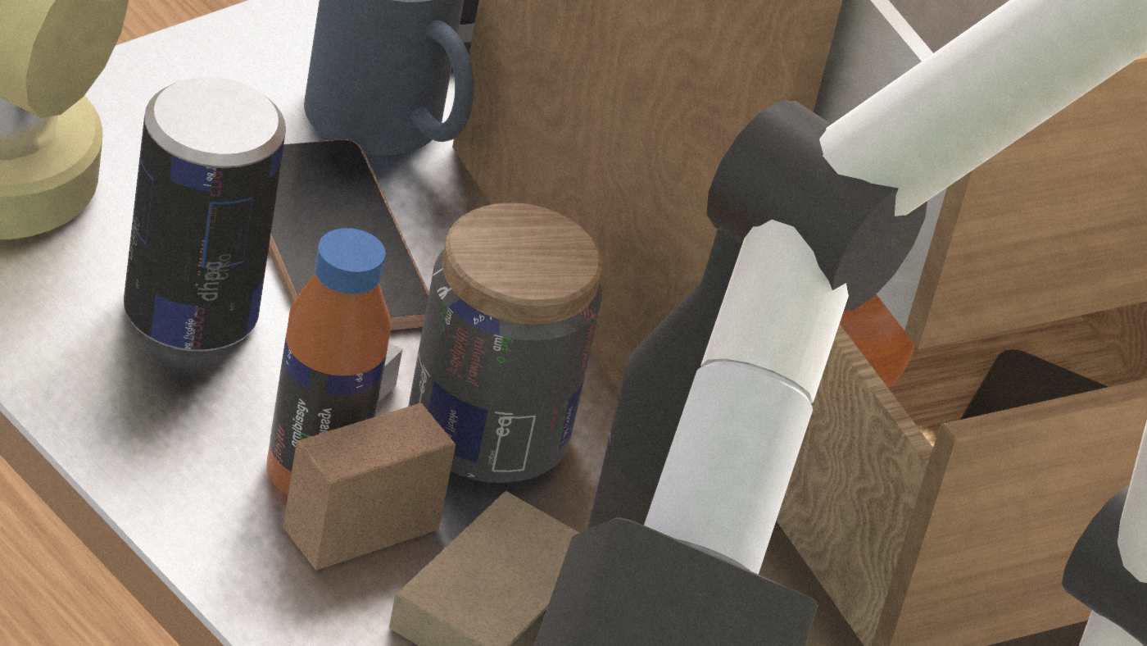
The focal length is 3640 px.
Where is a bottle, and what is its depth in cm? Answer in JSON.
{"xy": [331, 348], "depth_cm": 162.7}
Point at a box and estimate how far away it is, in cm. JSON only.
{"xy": [368, 485], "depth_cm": 163.5}
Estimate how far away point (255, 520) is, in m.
1.67
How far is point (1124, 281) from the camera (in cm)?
159.9
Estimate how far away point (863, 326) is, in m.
1.72
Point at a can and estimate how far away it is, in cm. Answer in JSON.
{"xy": [203, 213], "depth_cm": 169.2}
